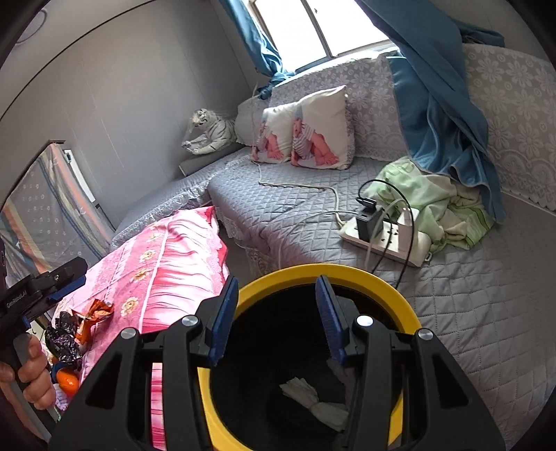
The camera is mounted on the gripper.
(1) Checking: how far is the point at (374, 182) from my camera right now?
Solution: ~0.542 m.
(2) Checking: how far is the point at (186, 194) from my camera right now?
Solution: ~1.456 m.
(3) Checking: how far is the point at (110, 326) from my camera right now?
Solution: ~0.276 m.
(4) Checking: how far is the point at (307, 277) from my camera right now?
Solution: ~0.280 m.
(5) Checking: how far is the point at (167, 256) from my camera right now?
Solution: ~0.435 m.
